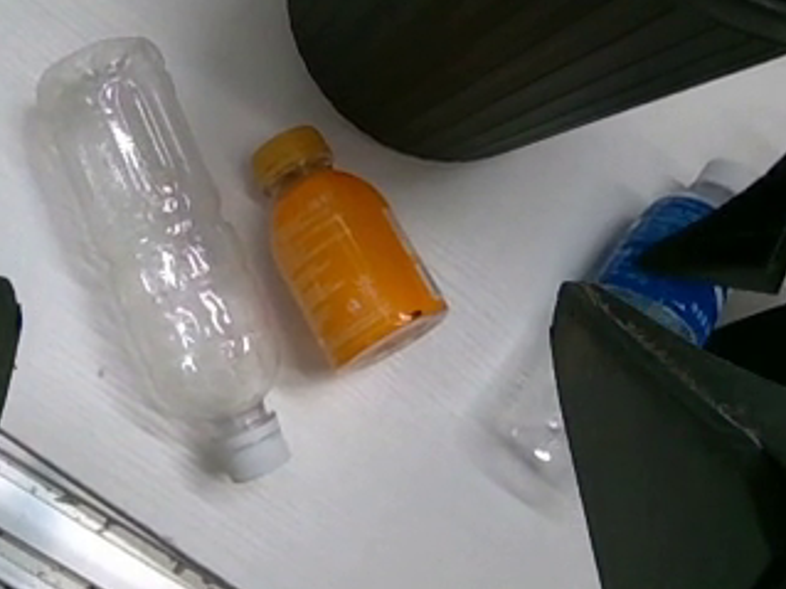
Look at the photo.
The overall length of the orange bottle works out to 11.9 cm.
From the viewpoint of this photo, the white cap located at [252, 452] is 43.5 cm away.
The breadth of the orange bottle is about 6.1 cm.
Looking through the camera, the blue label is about 50.8 cm away.
